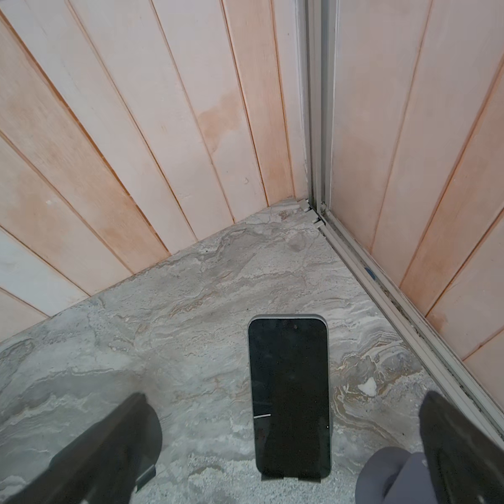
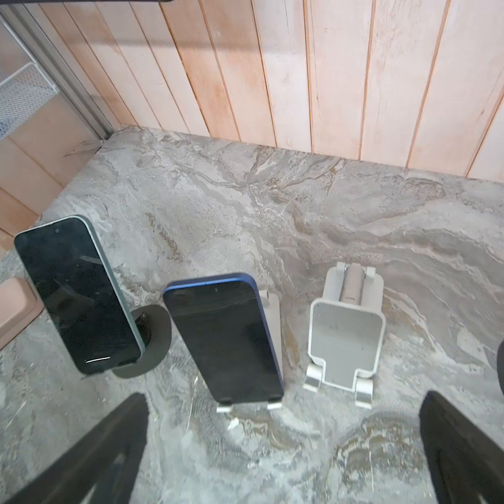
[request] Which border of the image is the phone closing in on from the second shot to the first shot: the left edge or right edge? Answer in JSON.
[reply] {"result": "right edge"}
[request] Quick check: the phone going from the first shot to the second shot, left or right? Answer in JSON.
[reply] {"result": "left"}
